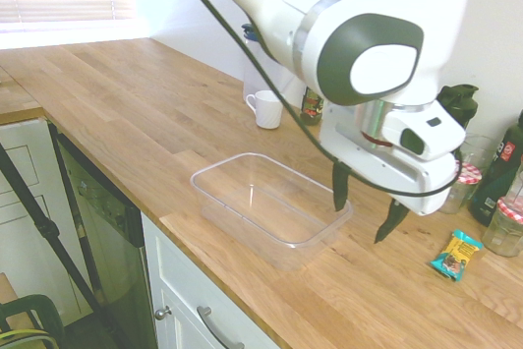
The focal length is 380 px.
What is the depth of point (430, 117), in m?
0.428
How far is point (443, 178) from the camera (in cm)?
43.4
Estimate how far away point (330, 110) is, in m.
0.528
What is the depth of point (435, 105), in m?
0.437
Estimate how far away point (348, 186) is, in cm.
58.7
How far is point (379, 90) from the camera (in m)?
0.363
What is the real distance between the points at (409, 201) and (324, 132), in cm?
16.0
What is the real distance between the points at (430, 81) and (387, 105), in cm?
4.8
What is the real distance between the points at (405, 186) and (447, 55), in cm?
15.1
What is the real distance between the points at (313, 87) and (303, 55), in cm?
3.1
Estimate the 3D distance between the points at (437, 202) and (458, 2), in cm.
20.7
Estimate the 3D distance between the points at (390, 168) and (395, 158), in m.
0.014
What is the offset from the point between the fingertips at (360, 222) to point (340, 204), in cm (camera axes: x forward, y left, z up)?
1.3, 2.8, 2.8
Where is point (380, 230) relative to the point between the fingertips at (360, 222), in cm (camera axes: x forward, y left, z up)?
-4.6, -1.8, -1.1
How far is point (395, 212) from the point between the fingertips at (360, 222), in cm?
8.8
